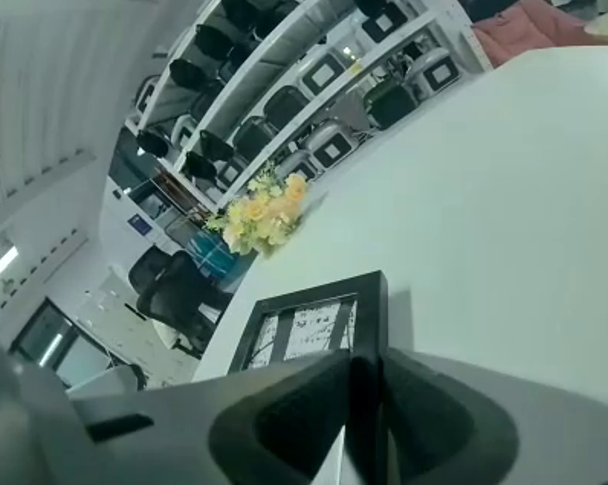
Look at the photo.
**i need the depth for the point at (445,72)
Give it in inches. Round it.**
It's about 40 inches away.

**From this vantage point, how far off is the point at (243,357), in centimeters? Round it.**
Estimated at 15 centimeters.

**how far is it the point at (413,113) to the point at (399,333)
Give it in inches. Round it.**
Straight line: 56 inches.

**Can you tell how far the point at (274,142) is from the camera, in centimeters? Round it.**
The camera is 135 centimeters from the point at (274,142).

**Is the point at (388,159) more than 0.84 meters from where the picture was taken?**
No

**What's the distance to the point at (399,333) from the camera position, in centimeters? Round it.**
About 14 centimeters.

